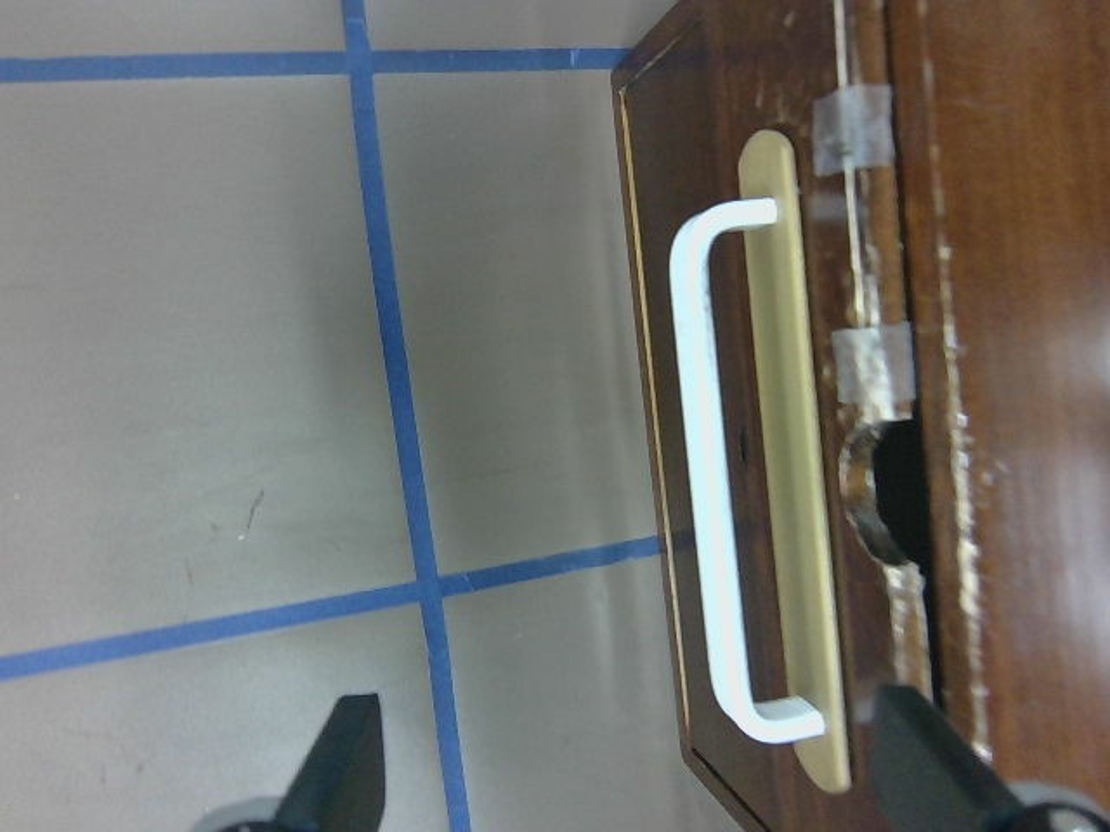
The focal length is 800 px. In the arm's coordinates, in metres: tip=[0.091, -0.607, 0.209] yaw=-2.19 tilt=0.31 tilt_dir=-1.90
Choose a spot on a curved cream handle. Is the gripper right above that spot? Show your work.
Curved cream handle: pixel (781, 720)
Spot straight below the gripper: (448, 531)
Offset right in the picture ≈ 0.077 m
Offset up in the picture ≈ -0.039 m
Picture right, in the arm's axes = (cos(yaw), sin(yaw)) = (cos(-2.19), sin(-2.19)) = (-0.580, -0.814)
Picture up, in the arm's axes = (-sin(yaw), cos(yaw)) = (0.814, -0.580)
Move = offset right · picture right + offset up · picture up = 0.077 · (-0.580, -0.814) + (-0.039) · (0.814, -0.580) = (-0.076, -0.040) m
New position = tip + move = (0.091, -0.607) + (-0.076, -0.040) = (0.015, -0.647) m
Length of the move = √((-0.076)² + (-0.040)²) = 0.086 m
Lined up (within 0.02 m)? 0.086 ≥ 0.02, so no
